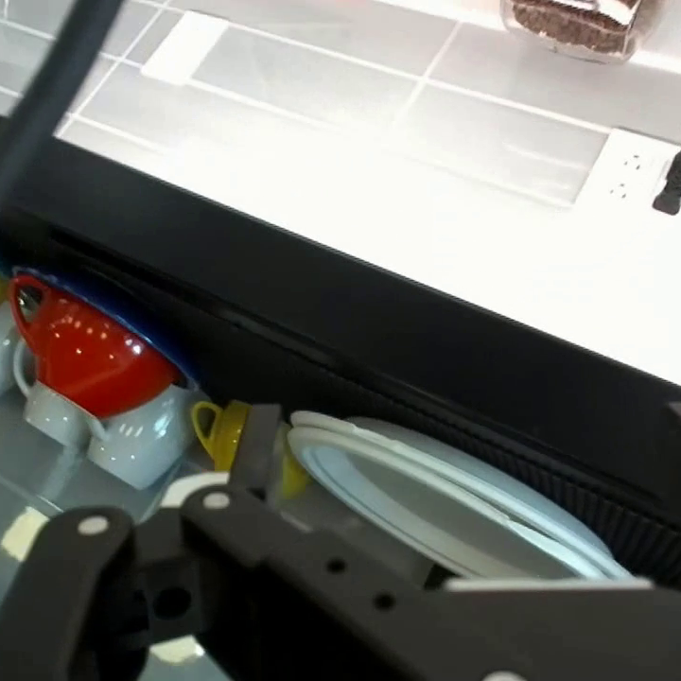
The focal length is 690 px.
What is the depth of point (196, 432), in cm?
63.0
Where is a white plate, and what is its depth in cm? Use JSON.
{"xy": [438, 518], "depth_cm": 35.7}
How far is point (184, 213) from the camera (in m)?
0.362
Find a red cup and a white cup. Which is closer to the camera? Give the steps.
Red cup: at (102, 367), depth ≈ 41.7 cm
White cup: at (140, 438), depth ≈ 58.6 cm
Depths: 41.7 < 58.6
Closer to the camera: red cup
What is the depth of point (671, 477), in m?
0.152
